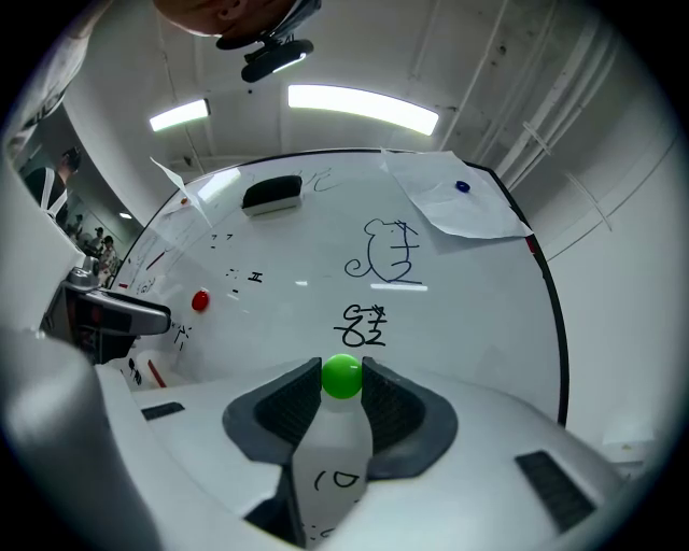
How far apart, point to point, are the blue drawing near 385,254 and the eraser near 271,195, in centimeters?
20.9 centimeters.
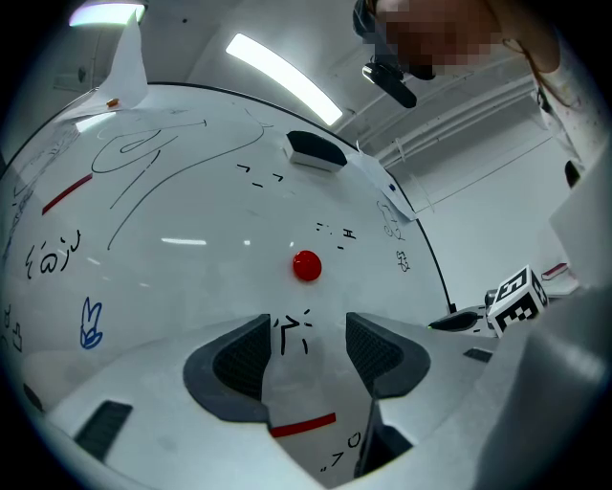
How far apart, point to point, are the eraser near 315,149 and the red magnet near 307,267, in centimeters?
19.2 centimeters.
